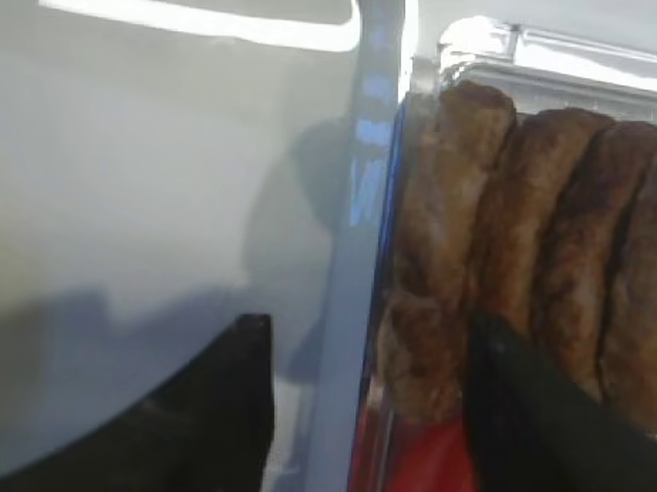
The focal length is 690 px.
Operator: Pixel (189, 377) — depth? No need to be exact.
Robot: 10cm, roughly.
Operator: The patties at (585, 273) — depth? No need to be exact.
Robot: 17cm, roughly.
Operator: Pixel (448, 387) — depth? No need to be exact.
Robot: 17cm, roughly.
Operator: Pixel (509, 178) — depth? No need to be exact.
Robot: 17cm, roughly.
